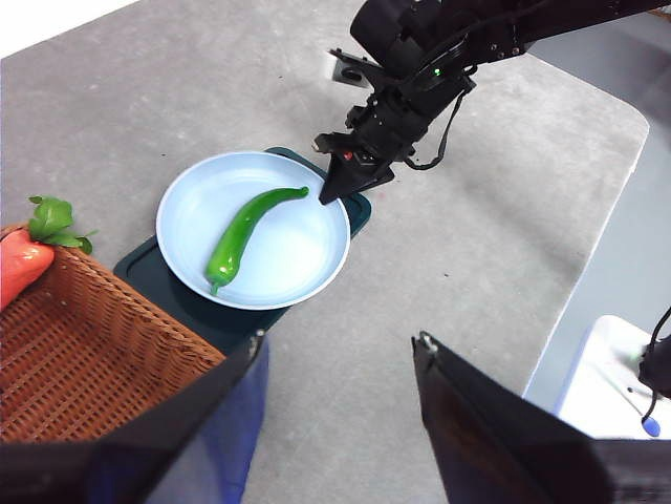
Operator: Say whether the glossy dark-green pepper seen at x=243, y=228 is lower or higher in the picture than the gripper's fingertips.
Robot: The glossy dark-green pepper seen at x=243, y=228 is higher in the picture.
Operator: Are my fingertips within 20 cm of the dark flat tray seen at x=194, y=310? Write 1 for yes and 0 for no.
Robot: 0
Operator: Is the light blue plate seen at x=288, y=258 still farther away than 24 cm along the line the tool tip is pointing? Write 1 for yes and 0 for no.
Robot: 1
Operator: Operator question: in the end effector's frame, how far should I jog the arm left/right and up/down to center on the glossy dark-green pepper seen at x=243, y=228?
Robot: The in-plane displacement from the gripper axis to the glossy dark-green pepper seen at x=243, y=228 amounts to 11.0 cm left and 8.6 cm down.
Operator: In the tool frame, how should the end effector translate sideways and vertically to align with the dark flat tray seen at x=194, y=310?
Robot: Aligning the claw with the dark flat tray seen at x=194, y=310 in the gripper frame takes 14.9 cm left and 14.8 cm down.
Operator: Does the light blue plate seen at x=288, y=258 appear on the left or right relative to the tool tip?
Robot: For the light blue plate seen at x=288, y=258, it's left.
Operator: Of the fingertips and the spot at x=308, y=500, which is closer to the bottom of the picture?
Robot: The spot at x=308, y=500 is closer to the bottom edge than the fingertips.
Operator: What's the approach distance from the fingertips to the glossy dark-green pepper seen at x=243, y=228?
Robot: 39.1 cm ahead.
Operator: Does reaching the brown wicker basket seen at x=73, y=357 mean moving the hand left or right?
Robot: left
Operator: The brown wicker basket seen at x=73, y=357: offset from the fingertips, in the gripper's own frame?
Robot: In the gripper's frame, the offset from the fingertips to the brown wicker basket seen at x=73, y=357 is 24.1 cm left, 16.6 cm down and 26.2 cm forward.
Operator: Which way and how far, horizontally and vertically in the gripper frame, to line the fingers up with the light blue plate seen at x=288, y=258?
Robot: To center the light blue plate seen at x=288, y=258 on the tool axis, the gripper moves 6.2 cm left and 11.9 cm down.
